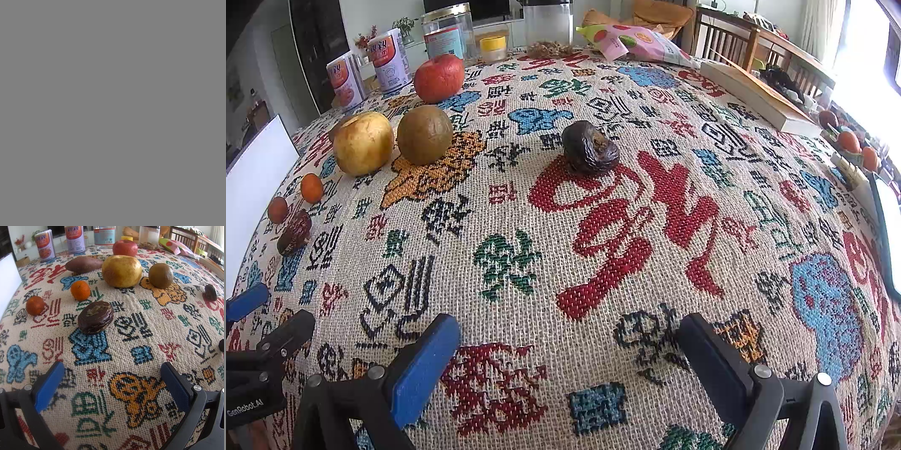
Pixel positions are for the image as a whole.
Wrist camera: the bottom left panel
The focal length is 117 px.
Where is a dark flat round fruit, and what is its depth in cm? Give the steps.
Pixel: (95, 317)
Endpoints: (81, 331), (109, 304)
Size in pixels = √((109 − 81)² + (331 − 304)²) = 39 px
True size ≈ 4.2 cm
Depth = focal length × true size / size in pixels = 117 × 4.2 / 39 = 12.6 cm
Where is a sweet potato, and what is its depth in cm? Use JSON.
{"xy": [83, 264], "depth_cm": 20.5}
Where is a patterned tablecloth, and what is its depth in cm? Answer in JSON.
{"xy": [131, 336], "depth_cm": 13.1}
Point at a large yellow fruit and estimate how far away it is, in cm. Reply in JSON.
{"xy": [121, 271], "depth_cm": 15.4}
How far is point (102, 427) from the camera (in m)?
0.075
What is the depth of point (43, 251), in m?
0.287
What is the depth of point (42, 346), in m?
0.124
